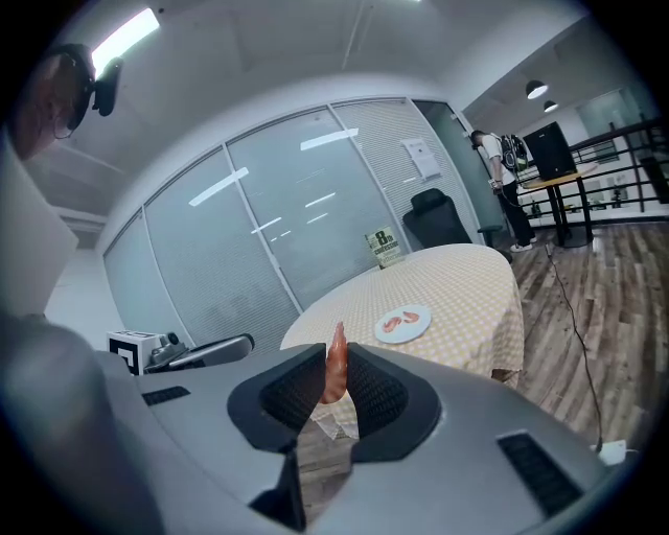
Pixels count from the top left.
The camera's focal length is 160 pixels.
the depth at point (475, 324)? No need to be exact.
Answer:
The camera is 243mm from point (475, 324).
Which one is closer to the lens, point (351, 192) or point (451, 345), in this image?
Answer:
Point (451, 345) is the nearer one.
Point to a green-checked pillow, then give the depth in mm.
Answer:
I can't answer that: there isn't a green-checked pillow in the photo.
